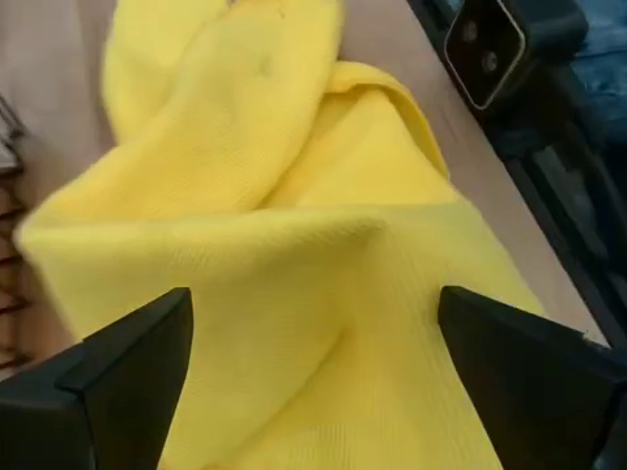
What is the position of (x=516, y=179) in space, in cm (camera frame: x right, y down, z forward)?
(9.0, -2.5, 19.7)

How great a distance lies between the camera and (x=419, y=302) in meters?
0.112

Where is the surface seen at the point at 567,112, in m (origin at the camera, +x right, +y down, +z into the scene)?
(0.093, -0.045, 0.163)

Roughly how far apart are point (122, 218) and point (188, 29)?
12.2cm

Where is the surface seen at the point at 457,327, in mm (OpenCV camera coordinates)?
(33, 21, 100)

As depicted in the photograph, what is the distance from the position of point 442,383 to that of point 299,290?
45 mm

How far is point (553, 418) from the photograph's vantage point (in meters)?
0.072

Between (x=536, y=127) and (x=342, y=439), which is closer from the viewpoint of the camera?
(x=342, y=439)

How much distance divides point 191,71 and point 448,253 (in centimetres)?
13.5

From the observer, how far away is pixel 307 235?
0.351ft

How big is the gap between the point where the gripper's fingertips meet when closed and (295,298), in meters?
0.011

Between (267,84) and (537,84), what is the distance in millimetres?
110

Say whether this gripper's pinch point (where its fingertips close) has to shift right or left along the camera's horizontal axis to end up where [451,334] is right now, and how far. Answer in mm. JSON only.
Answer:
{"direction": "right", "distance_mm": 32}

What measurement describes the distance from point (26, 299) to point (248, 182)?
0.116 meters

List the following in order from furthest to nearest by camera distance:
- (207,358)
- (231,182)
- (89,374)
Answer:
(231,182), (207,358), (89,374)

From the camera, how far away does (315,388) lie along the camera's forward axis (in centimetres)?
13.9

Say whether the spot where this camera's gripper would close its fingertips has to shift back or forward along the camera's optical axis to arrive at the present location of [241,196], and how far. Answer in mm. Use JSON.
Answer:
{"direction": "forward", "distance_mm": 62}

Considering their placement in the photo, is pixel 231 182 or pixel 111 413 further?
pixel 231 182

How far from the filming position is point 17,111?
0.223 metres

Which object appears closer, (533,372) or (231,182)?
(533,372)

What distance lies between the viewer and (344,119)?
0.197 meters

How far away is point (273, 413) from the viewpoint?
0.453 ft

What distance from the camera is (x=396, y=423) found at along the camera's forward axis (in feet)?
0.411

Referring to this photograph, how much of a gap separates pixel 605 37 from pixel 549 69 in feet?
1.072

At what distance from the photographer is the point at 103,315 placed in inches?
4.44

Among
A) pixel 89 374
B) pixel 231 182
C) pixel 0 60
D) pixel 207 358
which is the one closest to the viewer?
pixel 89 374

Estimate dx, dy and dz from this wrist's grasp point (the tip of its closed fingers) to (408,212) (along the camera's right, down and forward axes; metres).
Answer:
(0.024, -0.026, 0.004)
